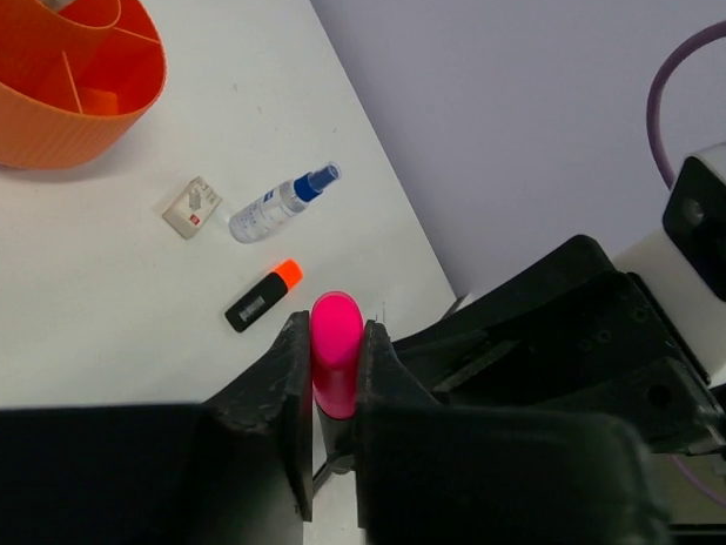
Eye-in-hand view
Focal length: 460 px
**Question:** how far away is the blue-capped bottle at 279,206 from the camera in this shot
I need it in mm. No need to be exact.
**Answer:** 418 mm

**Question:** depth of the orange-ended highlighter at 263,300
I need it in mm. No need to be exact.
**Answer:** 439 mm

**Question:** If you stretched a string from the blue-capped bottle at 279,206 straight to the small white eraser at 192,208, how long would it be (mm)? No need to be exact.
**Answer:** 76 mm

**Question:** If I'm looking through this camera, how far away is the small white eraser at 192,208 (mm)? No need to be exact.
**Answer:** 406 mm

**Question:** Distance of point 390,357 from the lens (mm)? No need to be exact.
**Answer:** 108 mm

